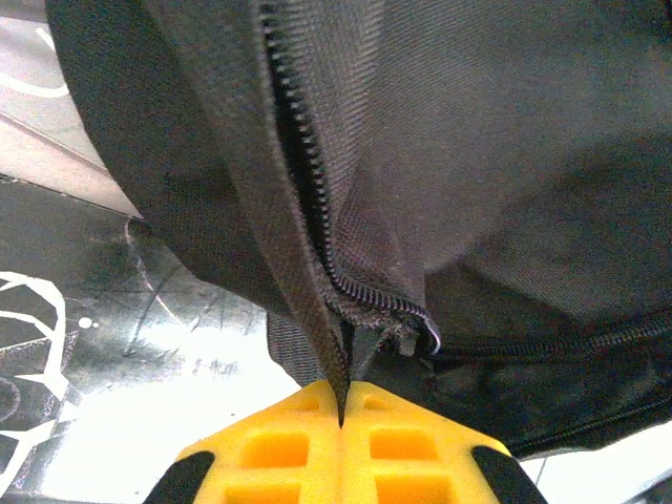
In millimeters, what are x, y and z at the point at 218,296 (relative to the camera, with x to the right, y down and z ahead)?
(-46, 18, 160)

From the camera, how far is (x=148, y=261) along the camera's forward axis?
14.8 cm

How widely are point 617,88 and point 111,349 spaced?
0.759 ft

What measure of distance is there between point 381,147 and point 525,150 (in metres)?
0.074

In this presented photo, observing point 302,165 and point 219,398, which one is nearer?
point 302,165

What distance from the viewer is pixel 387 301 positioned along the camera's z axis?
0.302 feet

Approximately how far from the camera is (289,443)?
72 millimetres

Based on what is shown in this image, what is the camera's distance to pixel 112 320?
0.146 meters

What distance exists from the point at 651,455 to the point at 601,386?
266 millimetres

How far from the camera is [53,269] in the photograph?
136 millimetres

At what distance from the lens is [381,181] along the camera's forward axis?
0.463ft

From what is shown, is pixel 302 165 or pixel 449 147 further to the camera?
pixel 449 147

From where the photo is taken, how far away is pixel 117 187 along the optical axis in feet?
0.444

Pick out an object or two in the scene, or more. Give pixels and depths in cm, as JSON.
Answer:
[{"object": "zipper", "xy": [298, 177], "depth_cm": 6.8}]

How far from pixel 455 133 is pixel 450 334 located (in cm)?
7.8

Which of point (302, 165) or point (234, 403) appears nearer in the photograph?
point (302, 165)

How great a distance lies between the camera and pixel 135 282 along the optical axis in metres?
0.147

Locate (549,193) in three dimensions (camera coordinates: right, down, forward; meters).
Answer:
(0.093, -0.025, 0.178)
